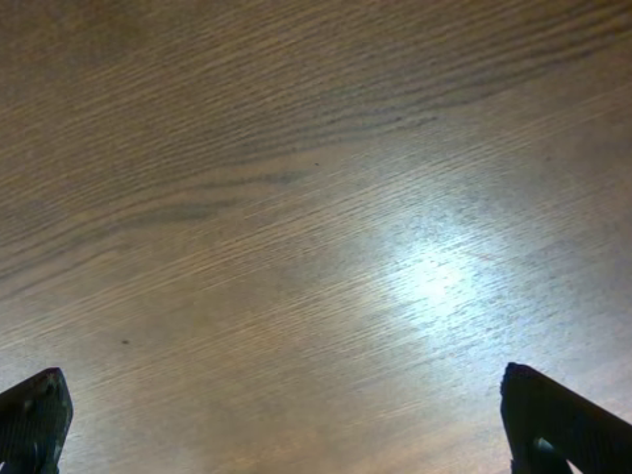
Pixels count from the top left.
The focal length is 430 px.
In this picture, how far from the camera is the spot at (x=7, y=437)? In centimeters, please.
7.2 cm
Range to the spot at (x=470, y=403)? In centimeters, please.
31.3 cm
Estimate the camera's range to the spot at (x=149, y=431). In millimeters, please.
270 mm
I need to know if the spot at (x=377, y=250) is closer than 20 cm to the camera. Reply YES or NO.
NO
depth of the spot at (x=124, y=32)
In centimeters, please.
18.1 cm
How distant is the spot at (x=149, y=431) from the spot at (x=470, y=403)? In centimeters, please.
22.2 cm
